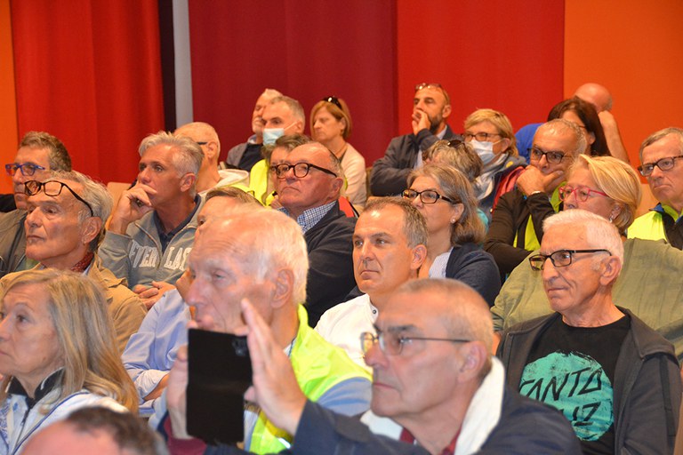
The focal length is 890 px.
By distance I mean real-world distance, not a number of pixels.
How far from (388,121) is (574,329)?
417 cm

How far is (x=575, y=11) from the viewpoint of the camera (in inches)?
235

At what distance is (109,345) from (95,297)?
14cm

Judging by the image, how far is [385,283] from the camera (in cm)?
308

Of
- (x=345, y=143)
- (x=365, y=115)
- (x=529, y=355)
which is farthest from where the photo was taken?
(x=365, y=115)

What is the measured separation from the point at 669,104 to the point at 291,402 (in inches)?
194

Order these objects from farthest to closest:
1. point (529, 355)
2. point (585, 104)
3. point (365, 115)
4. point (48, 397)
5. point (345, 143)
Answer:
point (365, 115) > point (345, 143) > point (585, 104) > point (529, 355) > point (48, 397)

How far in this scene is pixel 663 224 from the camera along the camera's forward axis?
3.79 metres

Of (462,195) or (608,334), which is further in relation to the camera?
(462,195)

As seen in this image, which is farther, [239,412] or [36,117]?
[36,117]

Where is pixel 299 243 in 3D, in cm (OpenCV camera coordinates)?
(-10, 4, 216)

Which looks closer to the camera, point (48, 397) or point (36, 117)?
point (48, 397)

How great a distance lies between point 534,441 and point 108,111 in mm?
5831

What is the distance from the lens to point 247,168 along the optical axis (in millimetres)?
5852

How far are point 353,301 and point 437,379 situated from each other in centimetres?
128

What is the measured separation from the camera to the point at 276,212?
2.18 metres

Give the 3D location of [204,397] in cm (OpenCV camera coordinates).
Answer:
(-25, 32, 165)

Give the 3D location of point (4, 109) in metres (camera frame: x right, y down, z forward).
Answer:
(-2.58, -0.90, 6.84)

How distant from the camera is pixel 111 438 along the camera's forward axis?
1327 mm

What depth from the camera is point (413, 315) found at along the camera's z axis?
1.86 metres

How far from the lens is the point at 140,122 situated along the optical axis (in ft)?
23.2

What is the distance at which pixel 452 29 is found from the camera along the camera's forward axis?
6.30m

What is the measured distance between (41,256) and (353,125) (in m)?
3.62
